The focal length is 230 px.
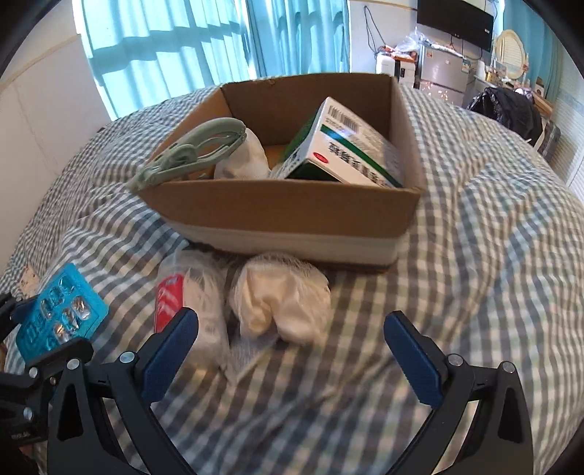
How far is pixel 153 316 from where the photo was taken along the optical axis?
0.564 ft

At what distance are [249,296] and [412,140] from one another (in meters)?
0.14

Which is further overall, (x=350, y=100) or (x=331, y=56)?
(x=331, y=56)

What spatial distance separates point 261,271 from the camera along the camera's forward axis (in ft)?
0.42

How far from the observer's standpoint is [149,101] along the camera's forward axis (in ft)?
2.65

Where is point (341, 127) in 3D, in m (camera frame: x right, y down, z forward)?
(0.032, -0.076, 0.128)

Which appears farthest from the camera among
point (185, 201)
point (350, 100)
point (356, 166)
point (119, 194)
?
point (119, 194)

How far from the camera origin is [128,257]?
0.20 meters

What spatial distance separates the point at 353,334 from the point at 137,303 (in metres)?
0.19

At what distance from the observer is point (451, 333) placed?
135 millimetres

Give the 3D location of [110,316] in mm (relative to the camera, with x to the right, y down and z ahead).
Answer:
(-169, 65, 151)

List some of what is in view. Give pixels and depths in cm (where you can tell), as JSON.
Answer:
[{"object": "pale green clip", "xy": [193, 150], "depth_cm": 15.2}, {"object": "open cardboard box", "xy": [277, 212], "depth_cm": 13.5}, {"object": "red label", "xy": [169, 299], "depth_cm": 14.4}, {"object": "checked bedspread", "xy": [493, 256]}, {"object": "green-and-white medicine box", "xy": [347, 146], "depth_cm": 12.4}]

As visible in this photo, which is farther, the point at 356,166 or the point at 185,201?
the point at 185,201

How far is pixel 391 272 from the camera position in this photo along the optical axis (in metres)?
0.18

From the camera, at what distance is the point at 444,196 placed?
8.12 inches

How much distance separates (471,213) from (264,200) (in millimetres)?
224

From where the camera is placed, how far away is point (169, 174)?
5.48 inches

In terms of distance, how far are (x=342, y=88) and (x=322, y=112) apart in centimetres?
12.6
